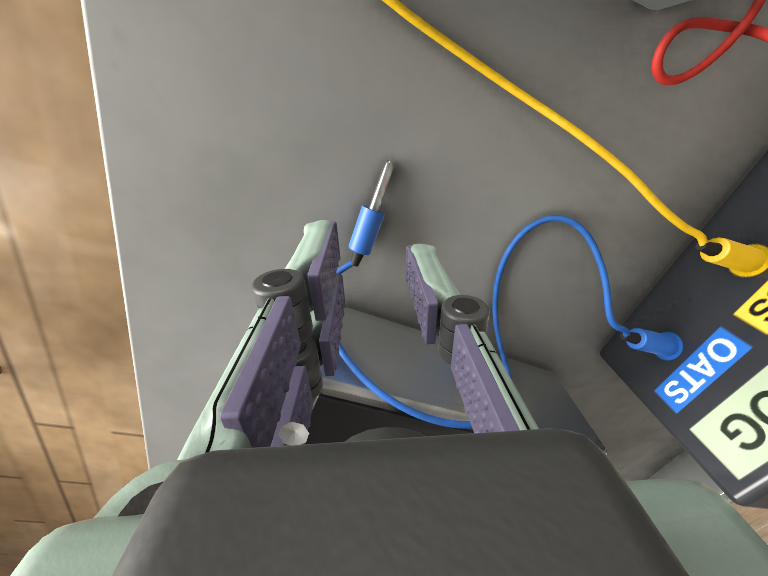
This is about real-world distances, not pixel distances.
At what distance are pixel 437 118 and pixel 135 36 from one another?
6.11 inches

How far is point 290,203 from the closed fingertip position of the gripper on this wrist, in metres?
0.10

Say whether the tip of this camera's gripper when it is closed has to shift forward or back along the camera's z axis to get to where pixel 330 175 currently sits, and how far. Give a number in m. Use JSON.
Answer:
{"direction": "forward", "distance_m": 0.059}

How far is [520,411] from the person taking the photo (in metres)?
0.07

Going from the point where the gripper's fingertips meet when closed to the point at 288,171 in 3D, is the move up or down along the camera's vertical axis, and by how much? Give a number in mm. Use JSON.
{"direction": "up", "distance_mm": 68}

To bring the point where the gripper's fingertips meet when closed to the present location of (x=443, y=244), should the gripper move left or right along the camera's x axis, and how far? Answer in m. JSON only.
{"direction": "right", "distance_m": 0.045}

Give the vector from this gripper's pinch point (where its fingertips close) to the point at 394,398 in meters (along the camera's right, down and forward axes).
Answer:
(0.010, 0.064, 0.045)

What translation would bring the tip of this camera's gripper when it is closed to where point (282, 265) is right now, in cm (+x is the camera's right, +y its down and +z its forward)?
(-6.7, -1.4, 8.9)

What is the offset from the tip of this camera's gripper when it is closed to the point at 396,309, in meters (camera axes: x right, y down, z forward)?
(0.014, 0.018, 0.113)

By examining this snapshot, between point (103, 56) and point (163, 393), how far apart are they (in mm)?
248

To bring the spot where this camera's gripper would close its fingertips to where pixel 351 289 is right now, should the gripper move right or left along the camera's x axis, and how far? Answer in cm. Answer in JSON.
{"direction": "left", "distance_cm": 2.0}

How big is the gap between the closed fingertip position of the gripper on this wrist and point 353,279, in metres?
0.10

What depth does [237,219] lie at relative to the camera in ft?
0.67

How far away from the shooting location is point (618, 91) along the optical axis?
17.7 cm

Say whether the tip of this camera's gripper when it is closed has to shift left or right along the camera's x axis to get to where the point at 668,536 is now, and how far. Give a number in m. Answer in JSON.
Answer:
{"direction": "right", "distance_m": 0.035}

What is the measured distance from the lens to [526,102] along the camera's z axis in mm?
167

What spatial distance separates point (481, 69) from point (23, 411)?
7.132 feet

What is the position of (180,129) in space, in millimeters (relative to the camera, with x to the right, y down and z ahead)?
(-113, -88, 175)

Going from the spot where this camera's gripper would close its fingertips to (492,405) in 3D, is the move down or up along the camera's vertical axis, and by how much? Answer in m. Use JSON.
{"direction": "down", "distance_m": 0.027}

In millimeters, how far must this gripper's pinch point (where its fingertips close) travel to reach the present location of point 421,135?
103
